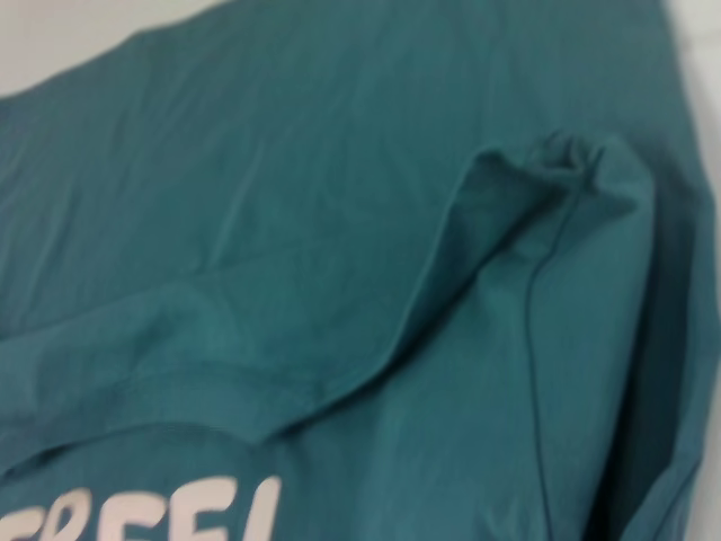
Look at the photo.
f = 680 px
Need depth of the surface at (37, 230) from the camera.
Answer: 463 mm
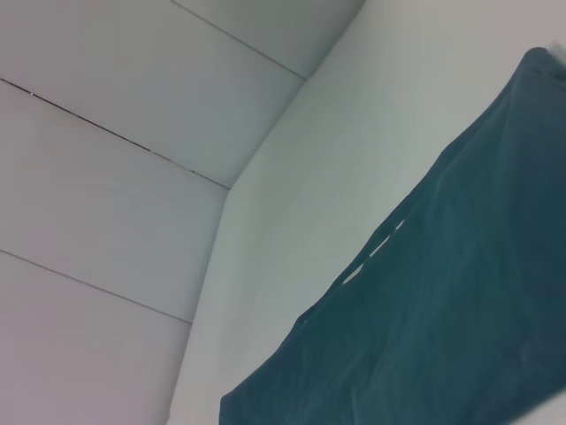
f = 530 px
Need depth of the surface at (478, 35) from the camera.
Answer: 514 mm
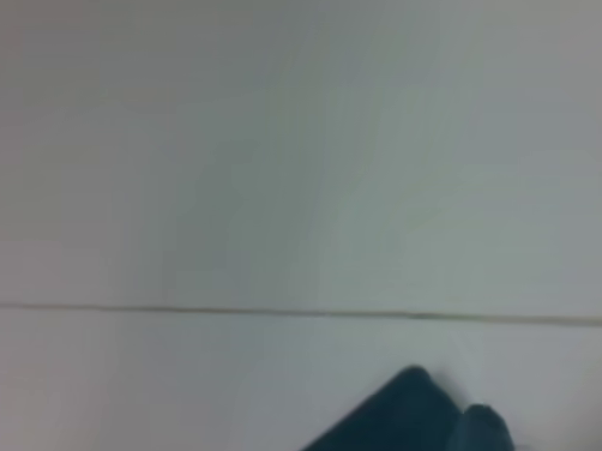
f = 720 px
Need depth of the surface at (489, 73) from the camera.
Answer: 425 mm
